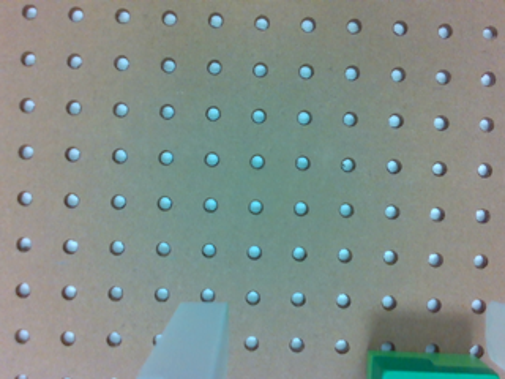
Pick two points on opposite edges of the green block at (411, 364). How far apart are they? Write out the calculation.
True span ≈ 6.1 cm
Edge pixels: (366, 364), (485, 364)
Apparent span = 485 - 366 = 119 px
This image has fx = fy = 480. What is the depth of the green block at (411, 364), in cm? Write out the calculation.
Depth = focal length × true span / apparent span = 480 × 6.1 / 119 = 24.6 cm
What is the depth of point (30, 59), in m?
0.267
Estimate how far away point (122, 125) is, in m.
0.268
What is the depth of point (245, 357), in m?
0.272
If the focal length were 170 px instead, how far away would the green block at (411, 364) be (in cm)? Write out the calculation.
Depth = focal length × true span / apparent span = 170 × 6.1 / 119 = 8.7 cm
